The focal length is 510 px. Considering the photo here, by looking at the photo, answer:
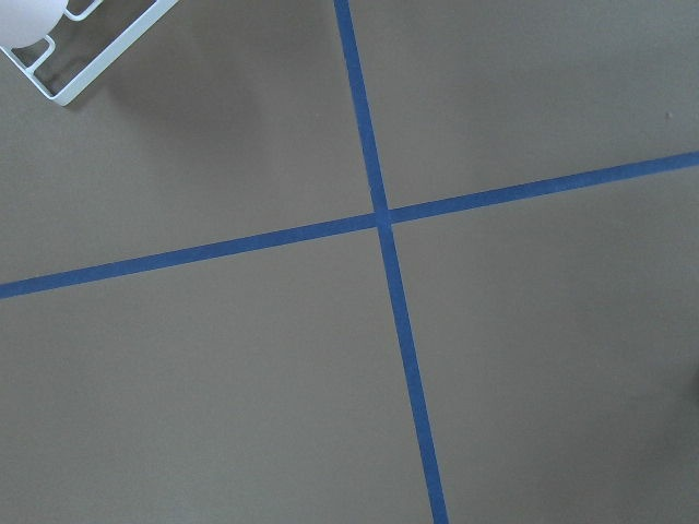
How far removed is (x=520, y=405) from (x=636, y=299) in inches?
4.20

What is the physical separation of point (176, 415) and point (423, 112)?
0.884 ft

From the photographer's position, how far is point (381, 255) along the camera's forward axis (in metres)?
0.349

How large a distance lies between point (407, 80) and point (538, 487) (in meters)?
0.292

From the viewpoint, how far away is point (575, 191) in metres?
0.346

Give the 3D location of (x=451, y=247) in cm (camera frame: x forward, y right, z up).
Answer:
(34.8, 6.9, 1.2)

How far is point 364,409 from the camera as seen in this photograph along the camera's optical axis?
348mm

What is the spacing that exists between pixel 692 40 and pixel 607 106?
0.075 metres

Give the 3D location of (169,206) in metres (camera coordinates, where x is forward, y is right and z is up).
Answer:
(0.352, -0.125, 0.040)

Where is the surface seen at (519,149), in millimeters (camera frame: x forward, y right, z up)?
(347, 116, 79)

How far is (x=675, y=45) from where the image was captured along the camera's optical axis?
0.346 m

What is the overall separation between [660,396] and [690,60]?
0.758 ft

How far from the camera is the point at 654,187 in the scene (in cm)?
34.5

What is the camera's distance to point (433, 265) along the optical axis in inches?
13.69

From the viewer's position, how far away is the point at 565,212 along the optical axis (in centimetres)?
34.6

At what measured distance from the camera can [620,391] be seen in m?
0.344

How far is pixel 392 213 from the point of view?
13.71 inches

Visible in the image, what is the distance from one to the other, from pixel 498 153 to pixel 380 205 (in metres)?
0.088
